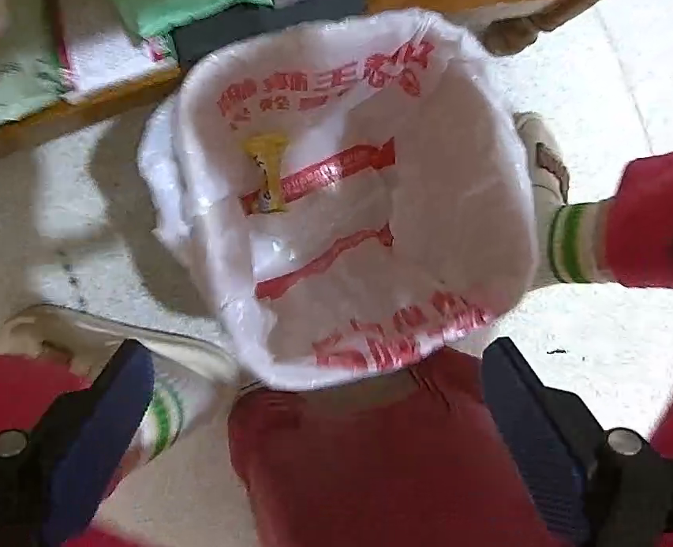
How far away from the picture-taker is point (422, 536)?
0.814ft

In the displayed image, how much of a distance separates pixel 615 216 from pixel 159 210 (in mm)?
361

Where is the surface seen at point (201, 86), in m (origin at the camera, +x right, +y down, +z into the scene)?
(-0.084, -0.115, 0.277)

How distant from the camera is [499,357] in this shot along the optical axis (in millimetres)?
105

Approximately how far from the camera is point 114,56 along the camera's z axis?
0.283 metres

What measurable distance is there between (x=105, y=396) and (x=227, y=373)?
1.394 feet

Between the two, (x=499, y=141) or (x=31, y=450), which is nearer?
(x=31, y=450)

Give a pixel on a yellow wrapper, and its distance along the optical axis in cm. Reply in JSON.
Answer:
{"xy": [266, 171], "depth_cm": 45.0}

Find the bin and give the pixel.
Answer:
(383, 473)

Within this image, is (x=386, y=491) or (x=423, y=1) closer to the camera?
(x=386, y=491)

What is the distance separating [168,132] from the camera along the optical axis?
26.9 cm

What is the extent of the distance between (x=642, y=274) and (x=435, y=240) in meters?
0.188

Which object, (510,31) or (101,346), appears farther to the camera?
(510,31)

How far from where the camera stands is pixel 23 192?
0.438 metres

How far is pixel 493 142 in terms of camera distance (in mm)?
323

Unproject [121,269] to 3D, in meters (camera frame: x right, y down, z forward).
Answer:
(-0.226, 0.000, 0.474)

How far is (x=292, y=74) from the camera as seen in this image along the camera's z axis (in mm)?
324

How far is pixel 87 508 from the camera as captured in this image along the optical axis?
72mm

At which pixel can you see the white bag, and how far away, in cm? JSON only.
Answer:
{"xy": [445, 189], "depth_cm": 38.9}

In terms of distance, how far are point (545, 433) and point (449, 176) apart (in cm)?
32.4
